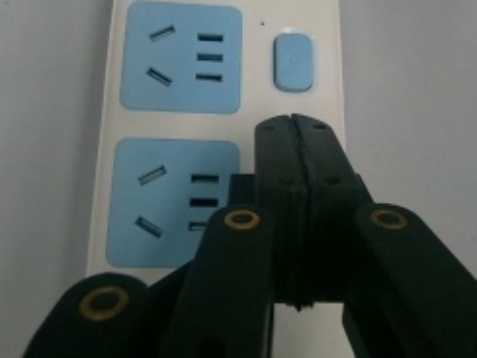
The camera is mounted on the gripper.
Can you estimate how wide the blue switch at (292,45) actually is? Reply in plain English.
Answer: 1.1 centimetres wide.
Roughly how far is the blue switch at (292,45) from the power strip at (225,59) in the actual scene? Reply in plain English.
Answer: 2.1 centimetres
